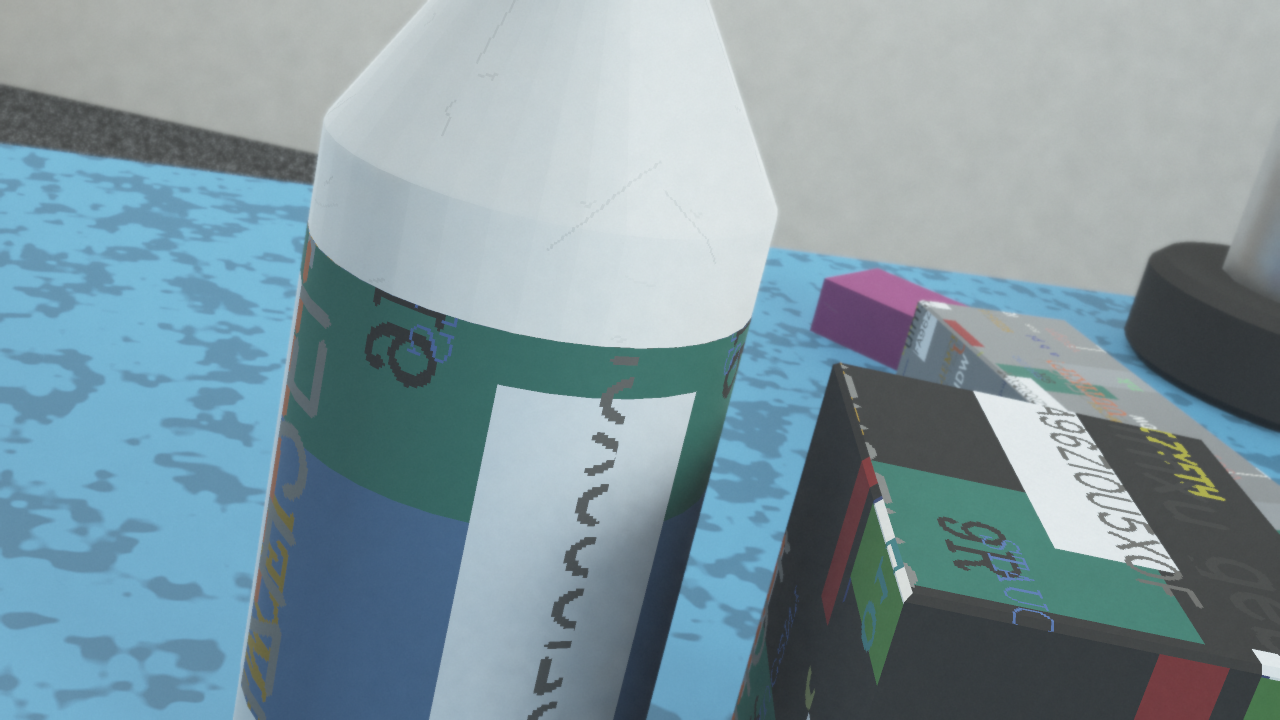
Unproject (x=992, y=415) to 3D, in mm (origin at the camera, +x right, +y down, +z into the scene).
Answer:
(50, 8, 216)

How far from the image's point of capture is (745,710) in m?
0.234

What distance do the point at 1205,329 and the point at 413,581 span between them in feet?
1.222

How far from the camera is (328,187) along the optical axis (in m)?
0.189

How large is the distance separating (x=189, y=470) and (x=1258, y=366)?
1.104 ft

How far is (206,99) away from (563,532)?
314.8cm

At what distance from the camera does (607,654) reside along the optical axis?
20.3 cm

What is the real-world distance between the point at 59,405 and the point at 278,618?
13.9 centimetres

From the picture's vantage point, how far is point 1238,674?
0.161 m

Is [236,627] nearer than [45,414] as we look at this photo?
Yes

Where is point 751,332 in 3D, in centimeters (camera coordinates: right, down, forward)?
(3.4, -0.8, 46.6)

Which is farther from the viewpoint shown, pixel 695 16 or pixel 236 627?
pixel 236 627

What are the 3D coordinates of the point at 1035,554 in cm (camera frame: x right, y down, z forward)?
(4.5, 2.2, 17.5)

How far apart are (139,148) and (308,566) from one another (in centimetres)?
293.5

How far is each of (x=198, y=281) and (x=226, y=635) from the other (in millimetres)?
168

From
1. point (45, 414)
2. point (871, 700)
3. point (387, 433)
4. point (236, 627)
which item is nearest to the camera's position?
point (871, 700)

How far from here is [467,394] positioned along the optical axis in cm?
18.2

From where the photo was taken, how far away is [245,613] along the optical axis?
0.264 meters

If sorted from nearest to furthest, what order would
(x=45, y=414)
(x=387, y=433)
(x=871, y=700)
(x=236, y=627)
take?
(x=871, y=700), (x=387, y=433), (x=236, y=627), (x=45, y=414)

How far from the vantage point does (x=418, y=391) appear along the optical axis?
184 mm

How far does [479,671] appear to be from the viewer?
0.196 meters

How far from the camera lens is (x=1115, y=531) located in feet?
0.611
